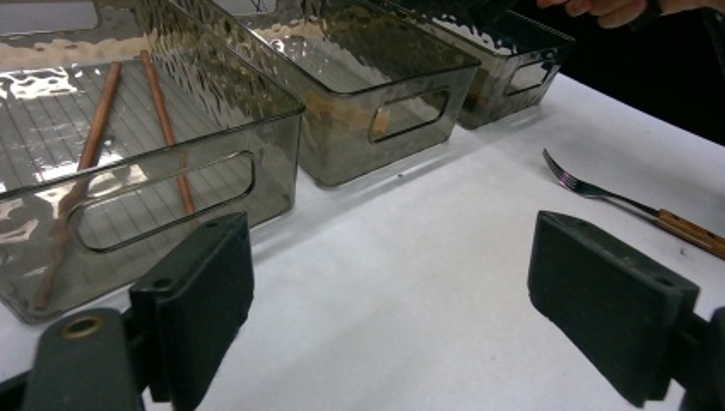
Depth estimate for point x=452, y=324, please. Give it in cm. 20.6 cm
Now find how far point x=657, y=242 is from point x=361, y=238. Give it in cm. 24.1 cm
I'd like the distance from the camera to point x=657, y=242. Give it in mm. 292 mm
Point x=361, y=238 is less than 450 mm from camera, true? yes
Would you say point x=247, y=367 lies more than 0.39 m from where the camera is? no
